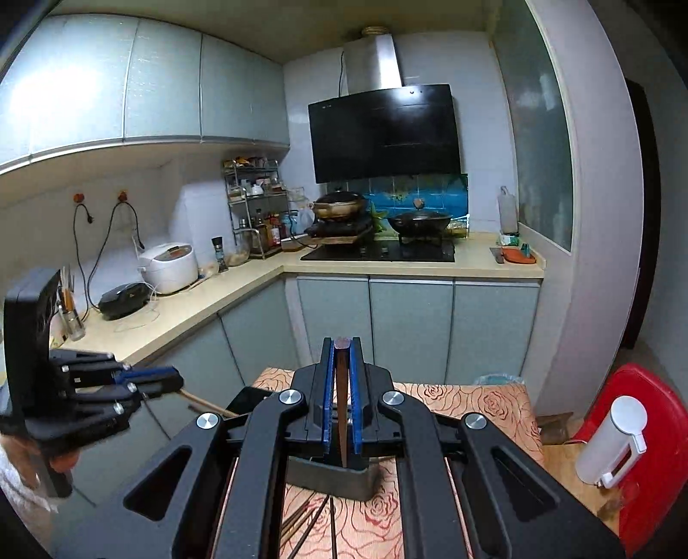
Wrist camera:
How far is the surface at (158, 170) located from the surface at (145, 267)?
60.8 cm
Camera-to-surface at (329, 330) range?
131.8 cm
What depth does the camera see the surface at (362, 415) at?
7.1 cm
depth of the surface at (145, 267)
96.9 cm
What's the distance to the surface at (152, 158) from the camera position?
93.3 cm
